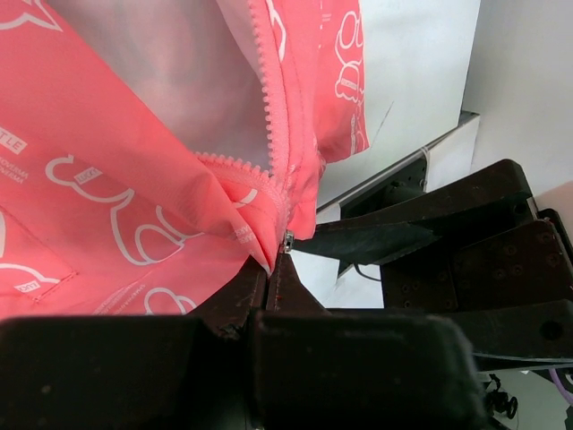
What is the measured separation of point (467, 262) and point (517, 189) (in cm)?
4.5

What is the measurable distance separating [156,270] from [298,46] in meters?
0.12

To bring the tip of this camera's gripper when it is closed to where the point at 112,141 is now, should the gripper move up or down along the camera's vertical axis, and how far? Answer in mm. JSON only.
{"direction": "up", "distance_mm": 44}

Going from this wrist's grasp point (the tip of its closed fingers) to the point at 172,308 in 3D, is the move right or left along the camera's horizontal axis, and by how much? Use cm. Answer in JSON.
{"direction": "left", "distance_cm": 5.1}

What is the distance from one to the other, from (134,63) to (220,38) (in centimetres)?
6.1

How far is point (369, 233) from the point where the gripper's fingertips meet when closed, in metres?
0.07

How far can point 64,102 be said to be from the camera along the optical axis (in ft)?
0.41

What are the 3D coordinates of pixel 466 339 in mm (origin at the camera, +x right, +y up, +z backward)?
(78, -52, -150)

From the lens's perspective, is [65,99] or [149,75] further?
[149,75]

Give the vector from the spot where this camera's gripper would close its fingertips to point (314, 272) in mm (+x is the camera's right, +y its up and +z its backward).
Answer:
(40, -49, -278)

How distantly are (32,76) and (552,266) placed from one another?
222 millimetres

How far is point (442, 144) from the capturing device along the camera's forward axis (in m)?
0.56

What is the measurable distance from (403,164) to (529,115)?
269 mm

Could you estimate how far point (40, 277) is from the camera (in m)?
0.17

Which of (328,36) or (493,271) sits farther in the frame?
(328,36)

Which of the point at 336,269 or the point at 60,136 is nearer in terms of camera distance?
the point at 60,136

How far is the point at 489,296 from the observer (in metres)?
0.17

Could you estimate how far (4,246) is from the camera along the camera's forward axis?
0.15 meters

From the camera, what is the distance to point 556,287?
15.2cm

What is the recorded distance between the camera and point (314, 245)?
0.20 meters

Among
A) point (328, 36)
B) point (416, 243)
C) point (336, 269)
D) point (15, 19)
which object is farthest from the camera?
point (336, 269)

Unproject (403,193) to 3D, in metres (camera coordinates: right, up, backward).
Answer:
(0.152, 0.032, -0.456)

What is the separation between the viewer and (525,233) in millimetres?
168

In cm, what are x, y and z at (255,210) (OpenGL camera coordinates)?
(-1.1, 0.3, -12.5)

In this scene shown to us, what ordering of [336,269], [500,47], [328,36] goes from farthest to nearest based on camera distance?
[500,47] > [336,269] > [328,36]

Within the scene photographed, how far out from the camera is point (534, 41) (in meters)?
0.53

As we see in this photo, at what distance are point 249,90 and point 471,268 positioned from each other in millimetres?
191
